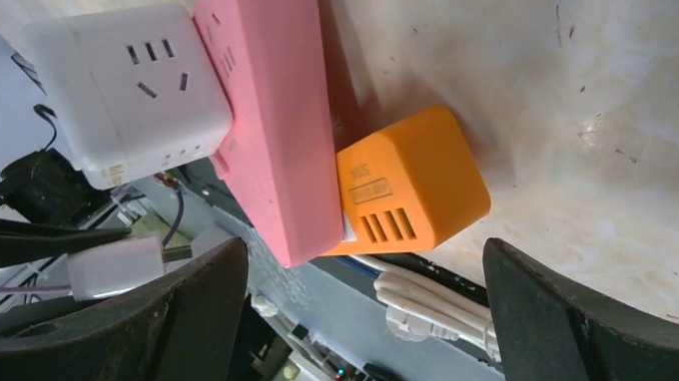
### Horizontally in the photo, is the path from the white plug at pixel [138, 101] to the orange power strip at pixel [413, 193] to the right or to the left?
right

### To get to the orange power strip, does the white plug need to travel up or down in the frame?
down

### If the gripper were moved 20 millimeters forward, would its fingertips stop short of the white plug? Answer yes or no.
yes

